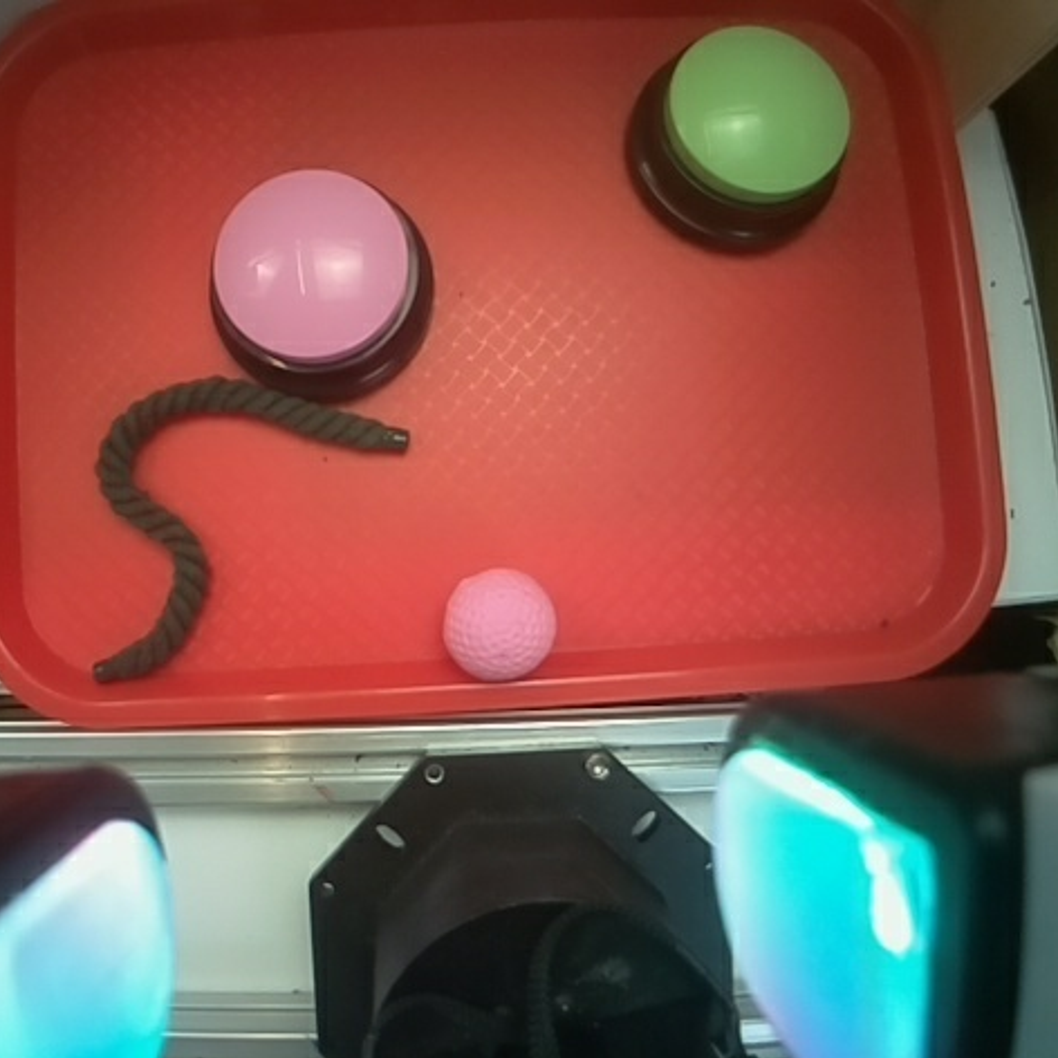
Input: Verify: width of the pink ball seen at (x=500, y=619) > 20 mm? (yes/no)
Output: yes
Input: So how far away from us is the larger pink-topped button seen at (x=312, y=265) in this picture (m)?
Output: about 0.261 m
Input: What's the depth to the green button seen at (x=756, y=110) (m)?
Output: about 0.270 m
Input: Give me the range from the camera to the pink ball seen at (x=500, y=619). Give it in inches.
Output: about 10.5 in
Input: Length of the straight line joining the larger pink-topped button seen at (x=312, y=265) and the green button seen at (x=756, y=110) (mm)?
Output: about 178 mm
